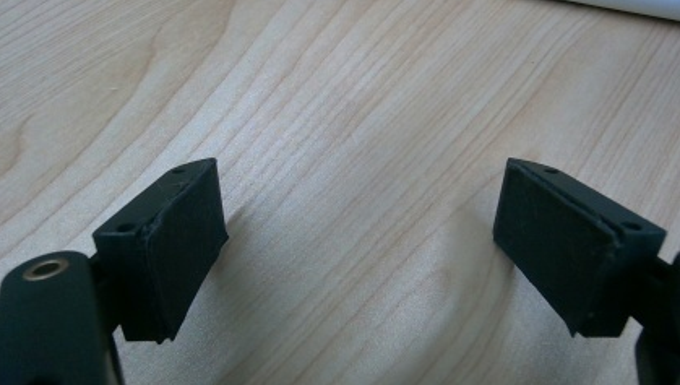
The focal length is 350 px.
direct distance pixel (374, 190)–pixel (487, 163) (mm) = 38
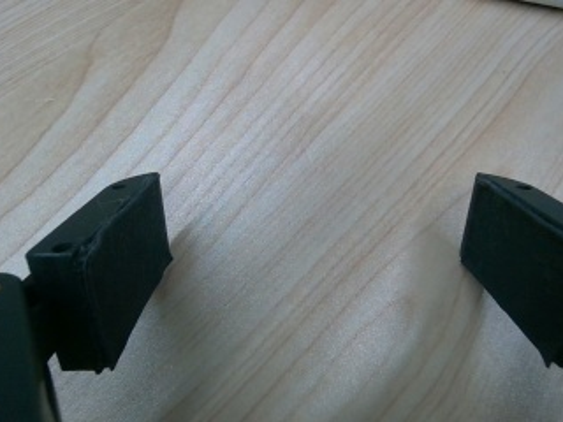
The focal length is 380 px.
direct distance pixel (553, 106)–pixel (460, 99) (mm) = 30
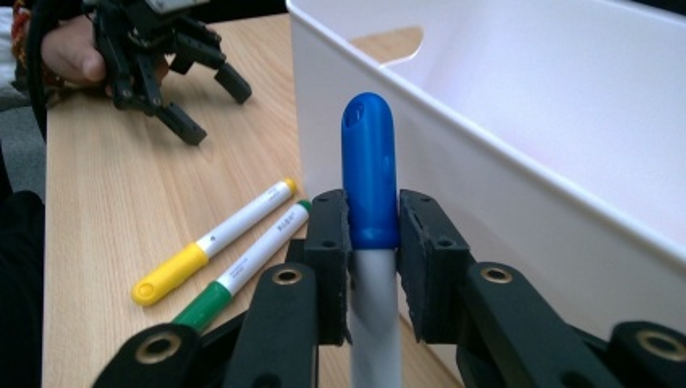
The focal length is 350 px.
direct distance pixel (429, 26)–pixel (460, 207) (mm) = 194
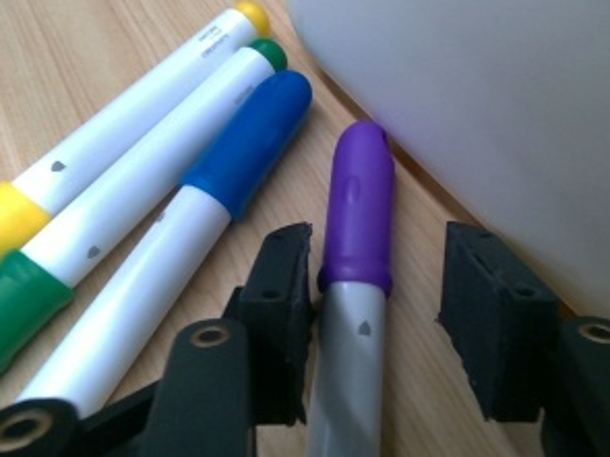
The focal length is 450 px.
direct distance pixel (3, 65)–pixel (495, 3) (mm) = 160
